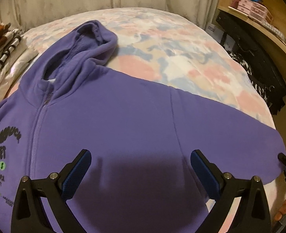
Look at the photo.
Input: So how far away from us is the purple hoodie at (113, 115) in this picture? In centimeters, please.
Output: Estimated at 16.7 cm.
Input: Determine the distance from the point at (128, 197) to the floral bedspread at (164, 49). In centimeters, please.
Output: approx 34.7 cm
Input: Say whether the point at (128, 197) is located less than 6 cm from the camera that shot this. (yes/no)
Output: No.
